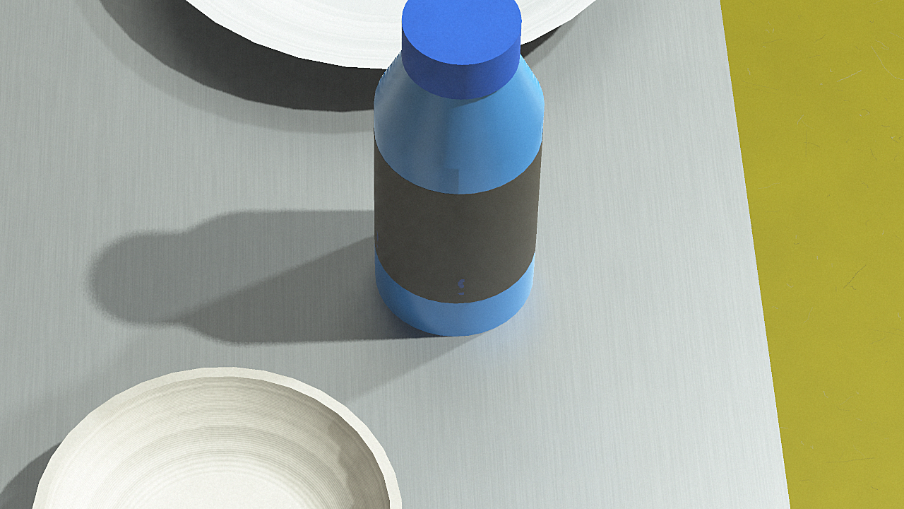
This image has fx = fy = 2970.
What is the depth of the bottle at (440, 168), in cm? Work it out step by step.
Actual size ≈ 4.3 cm
Edge pixels: (374, 168), (540, 168)
Size in the image = 540 - 374 = 166 px
Depth = focal length * actual size / size in the image = 2970 * 4.3 / 166 = 76.9 cm
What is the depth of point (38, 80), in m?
0.864
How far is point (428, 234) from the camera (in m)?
0.776
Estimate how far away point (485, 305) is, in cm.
80.1
